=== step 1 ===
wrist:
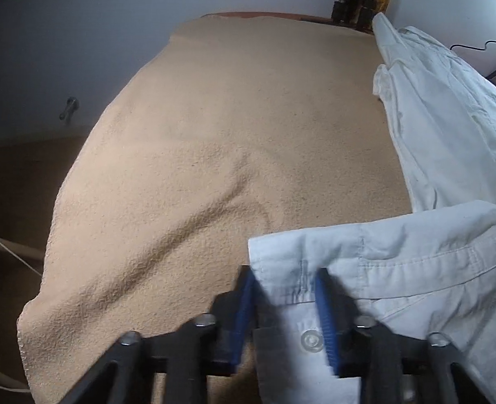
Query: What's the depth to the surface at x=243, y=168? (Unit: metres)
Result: 0.159 m
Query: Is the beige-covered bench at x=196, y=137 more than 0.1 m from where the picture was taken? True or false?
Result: true
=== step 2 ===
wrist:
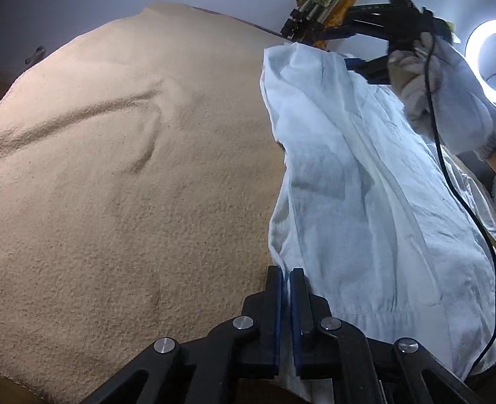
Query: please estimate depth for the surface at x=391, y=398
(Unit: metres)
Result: 0.047 m
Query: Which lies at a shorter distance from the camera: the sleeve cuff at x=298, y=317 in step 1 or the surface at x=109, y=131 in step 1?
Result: the sleeve cuff at x=298, y=317 in step 1
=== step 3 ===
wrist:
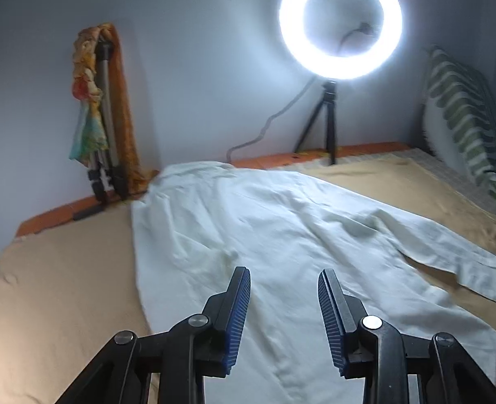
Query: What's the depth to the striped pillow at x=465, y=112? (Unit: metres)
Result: 0.570 m
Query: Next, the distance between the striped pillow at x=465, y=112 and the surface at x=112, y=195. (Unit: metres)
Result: 1.057 m
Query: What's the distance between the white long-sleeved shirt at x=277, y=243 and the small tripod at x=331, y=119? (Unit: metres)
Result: 0.351 m
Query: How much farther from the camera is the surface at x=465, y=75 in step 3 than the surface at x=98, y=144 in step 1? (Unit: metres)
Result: 0.441 m
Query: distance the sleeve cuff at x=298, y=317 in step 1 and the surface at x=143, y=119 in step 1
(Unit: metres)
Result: 0.184 m
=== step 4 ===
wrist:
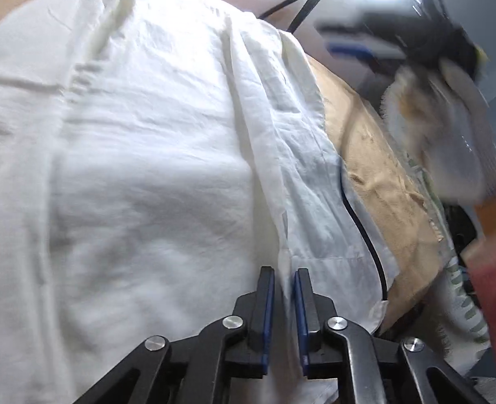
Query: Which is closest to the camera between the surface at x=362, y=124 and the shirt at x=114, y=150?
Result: the shirt at x=114, y=150
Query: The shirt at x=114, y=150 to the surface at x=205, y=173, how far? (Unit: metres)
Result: 0.050 m
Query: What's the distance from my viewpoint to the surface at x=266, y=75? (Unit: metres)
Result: 0.233 m
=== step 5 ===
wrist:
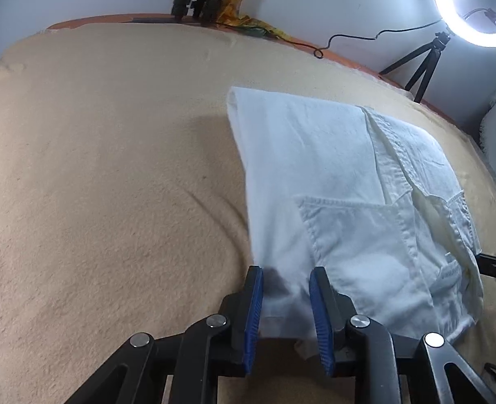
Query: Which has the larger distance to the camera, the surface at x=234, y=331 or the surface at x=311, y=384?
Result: the surface at x=311, y=384
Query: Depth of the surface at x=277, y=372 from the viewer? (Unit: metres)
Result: 0.110 m
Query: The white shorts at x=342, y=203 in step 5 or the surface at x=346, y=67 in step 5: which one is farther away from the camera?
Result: the surface at x=346, y=67 in step 5
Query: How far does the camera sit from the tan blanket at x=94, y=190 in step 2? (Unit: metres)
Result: 0.115 m
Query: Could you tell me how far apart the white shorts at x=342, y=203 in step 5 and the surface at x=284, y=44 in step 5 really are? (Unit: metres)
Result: 0.361 m
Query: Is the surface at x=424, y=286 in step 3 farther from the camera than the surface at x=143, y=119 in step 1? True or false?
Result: true
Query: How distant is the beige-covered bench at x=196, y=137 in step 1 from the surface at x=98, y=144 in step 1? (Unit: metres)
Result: 0.085 m
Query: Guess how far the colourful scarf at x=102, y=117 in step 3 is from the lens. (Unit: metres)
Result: 0.367 m
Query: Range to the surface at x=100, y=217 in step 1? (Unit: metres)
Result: 0.140 m
